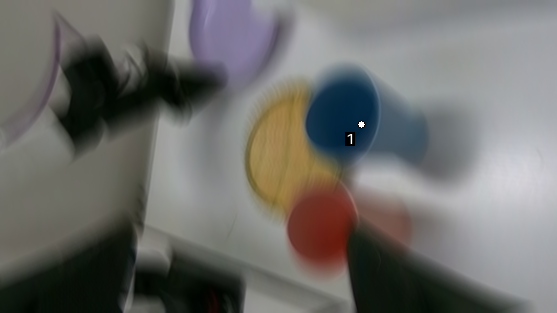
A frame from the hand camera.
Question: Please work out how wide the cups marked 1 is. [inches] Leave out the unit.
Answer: 3.1

